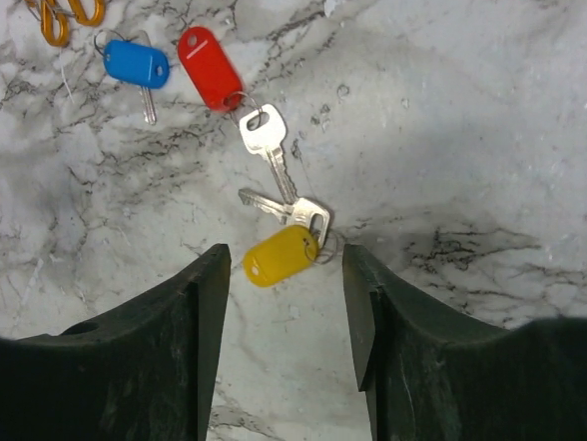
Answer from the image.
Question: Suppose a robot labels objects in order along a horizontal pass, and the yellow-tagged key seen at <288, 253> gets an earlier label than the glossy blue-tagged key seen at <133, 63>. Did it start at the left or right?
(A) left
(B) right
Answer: B

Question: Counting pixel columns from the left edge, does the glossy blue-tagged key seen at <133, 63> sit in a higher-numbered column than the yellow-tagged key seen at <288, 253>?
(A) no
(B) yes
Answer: A

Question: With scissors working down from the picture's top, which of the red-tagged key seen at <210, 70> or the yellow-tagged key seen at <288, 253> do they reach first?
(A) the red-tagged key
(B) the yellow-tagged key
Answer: A

